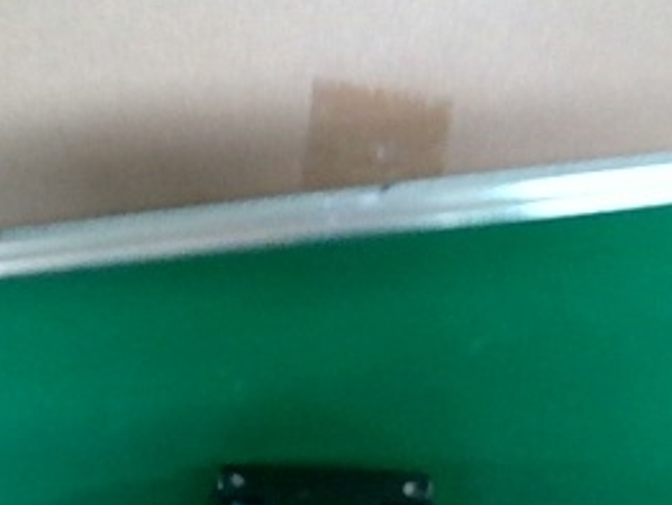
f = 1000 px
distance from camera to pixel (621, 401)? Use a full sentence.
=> The z-distance from the camera to pixel (621, 401) is 148 millimetres.
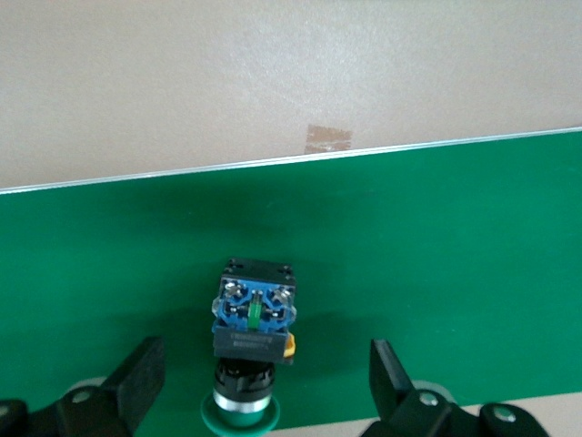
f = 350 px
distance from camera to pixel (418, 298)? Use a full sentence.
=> The z-distance from the camera to pixel (418, 298) is 183 millimetres.
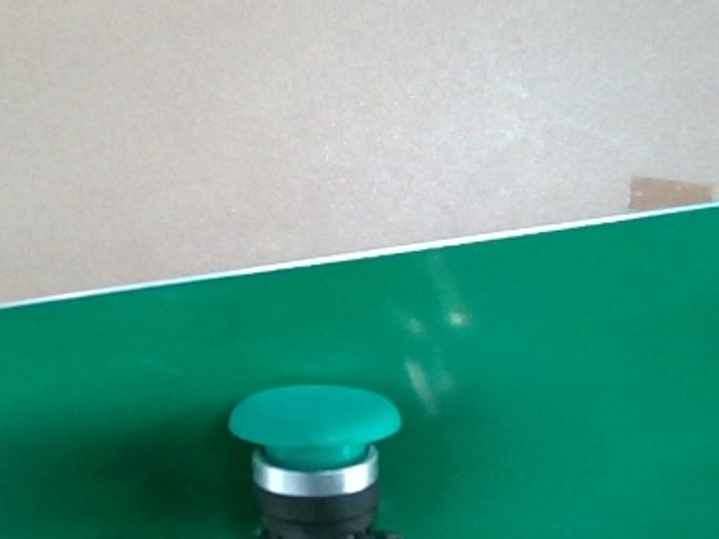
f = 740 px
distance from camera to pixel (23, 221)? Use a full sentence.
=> The z-distance from the camera to pixel (23, 221) is 252 millimetres.
